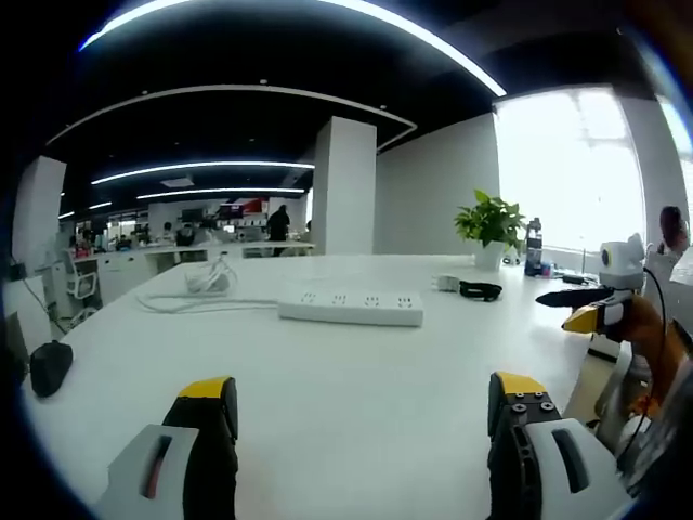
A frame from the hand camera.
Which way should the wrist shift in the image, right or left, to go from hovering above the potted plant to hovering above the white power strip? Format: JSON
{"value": "left"}
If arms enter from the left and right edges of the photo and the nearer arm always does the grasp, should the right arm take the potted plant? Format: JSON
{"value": "yes"}
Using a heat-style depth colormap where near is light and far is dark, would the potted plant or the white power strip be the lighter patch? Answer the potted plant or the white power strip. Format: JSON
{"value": "the white power strip"}
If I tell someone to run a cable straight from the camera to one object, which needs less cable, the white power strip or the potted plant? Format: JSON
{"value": "the white power strip"}
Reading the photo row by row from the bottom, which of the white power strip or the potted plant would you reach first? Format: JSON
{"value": "the white power strip"}
